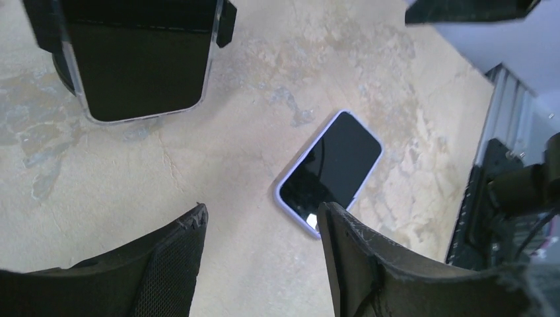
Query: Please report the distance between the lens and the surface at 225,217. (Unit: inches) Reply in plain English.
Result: Seen from the camera, the surface at 225,217 lies at a depth of 10.4 inches.
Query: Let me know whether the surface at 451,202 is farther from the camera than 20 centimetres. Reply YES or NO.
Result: YES
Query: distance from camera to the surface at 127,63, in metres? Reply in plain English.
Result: In this image, the depth of the surface at 127,63 is roughly 0.150 metres.
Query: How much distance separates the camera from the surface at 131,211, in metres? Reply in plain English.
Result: Seen from the camera, the surface at 131,211 lies at a depth of 0.236 metres.
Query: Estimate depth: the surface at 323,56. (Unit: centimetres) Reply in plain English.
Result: The camera is separated from the surface at 323,56 by 38.1 centimetres.
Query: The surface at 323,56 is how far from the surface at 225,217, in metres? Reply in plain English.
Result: The distance from the surface at 225,217 to the surface at 323,56 is 0.250 metres.
